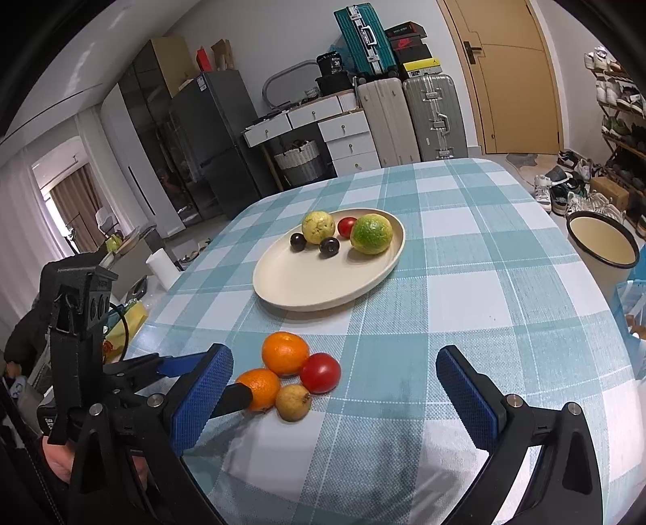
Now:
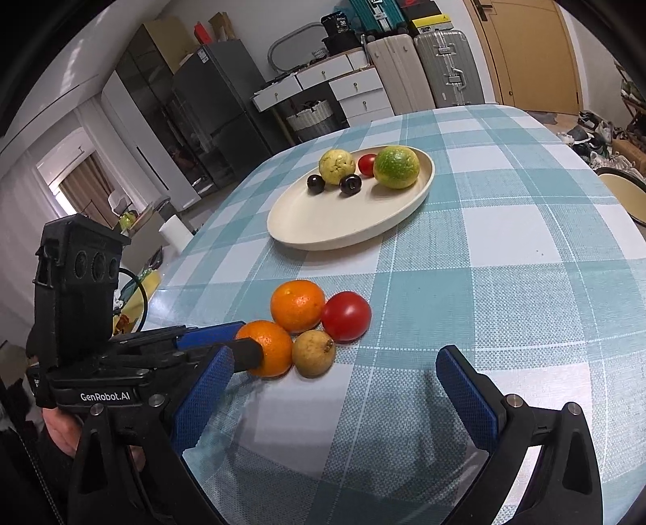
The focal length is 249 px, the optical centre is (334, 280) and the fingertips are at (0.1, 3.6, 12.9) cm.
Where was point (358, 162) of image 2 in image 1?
[338, 224]
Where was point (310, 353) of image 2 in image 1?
[291, 403]
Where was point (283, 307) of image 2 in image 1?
[273, 351]
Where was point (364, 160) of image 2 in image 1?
[343, 223]
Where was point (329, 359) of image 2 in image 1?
[306, 408]
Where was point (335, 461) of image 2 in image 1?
[310, 487]
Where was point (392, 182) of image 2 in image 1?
[366, 249]
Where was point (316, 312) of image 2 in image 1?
[301, 359]
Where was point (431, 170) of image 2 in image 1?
[402, 237]
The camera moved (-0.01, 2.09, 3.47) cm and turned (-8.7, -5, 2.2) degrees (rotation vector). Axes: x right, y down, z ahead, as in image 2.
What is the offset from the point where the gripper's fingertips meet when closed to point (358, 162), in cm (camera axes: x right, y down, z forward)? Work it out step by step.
Match in image 1: (338, 224)
Lens distortion: too large to triangulate
Estimated depth: about 29.2 cm
Right of the camera: about 3.1 cm
Down from the camera: about -15.1 cm
Offset = (right, down, depth) - fingertips = (3.1, -15.1, 29.2) - (0.1, 3.6, 12.9) = (3.0, -18.7, 16.3) cm
Would closing now pinch that exact spot? no
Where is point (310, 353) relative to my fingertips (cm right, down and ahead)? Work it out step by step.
Match in image 1: (291, 403)
Lens distortion: too large to triangulate
Estimated depth: about 13.9 cm
Right of the camera = (x - centre x) * depth / focal length = (310 - 334) * 13.9 / 249 = -1.3 cm
Down from the camera = (y - centre y) * depth / focal length = (353 - 280) * 13.9 / 249 = 4.1 cm
Offset = (right, down, depth) - fingertips = (-1.3, 4.1, 13.9) - (0.1, 3.6, 12.9) = (-1.4, 0.5, 1.0) cm
Would closing now pinch that exact spot? maybe
